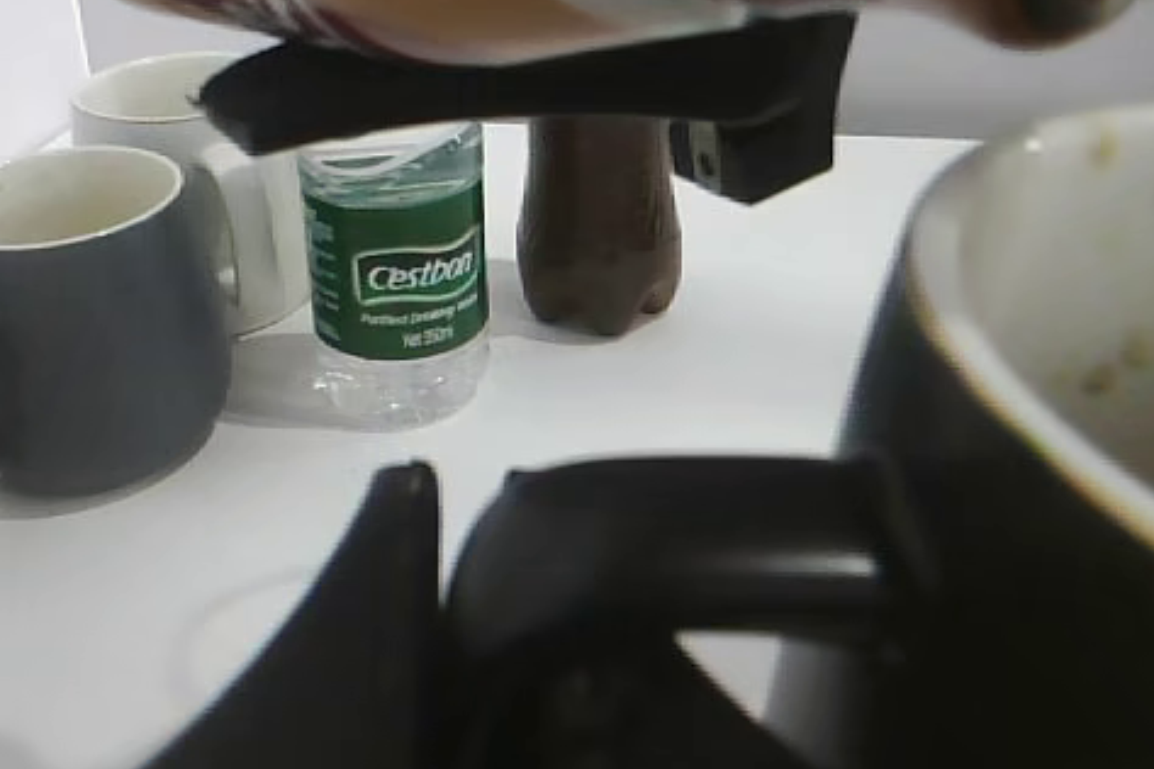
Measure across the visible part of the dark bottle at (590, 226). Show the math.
Actual size ≈ 5.6 cm
Edge pixels: (519, 226), (678, 226)
Apparent size = 678 - 519 = 159 px
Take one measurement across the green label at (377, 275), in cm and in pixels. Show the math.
Actual size ≈ 5.4 cm
Edge pixels: (313, 281), (483, 266)
Apparent size = sqrt((483 - 313)^2 + (281 - 266)^2) = 171 px
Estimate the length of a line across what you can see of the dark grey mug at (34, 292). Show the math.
Actual size ≈ 10.9 cm
Edge pixels: (10, 164), (72, 494)
Apparent size = sqrt((72 - 10)^2 + (494 - 164)^2) = 336 px
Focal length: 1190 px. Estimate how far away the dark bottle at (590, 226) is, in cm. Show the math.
Distance from the camera = focal length * actual size / apparent size = 1190 * 5.6 / 159 = 41.9 cm
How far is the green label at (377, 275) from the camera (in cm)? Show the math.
Distance from the camera = focal length * actual size / apparent size = 1190 * 5.4 / 171 = 37.6 cm
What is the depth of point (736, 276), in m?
0.474
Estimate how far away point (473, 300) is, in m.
0.382
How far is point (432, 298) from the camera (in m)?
0.368
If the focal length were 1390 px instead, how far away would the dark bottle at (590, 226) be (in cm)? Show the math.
Distance from the camera = focal length * actual size / apparent size = 1390 * 5.6 / 159 = 49.0 cm
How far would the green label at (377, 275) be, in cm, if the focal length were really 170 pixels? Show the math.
Distance from the camera = focal length * actual size / apparent size = 170 * 5.4 / 171 = 5.4 cm
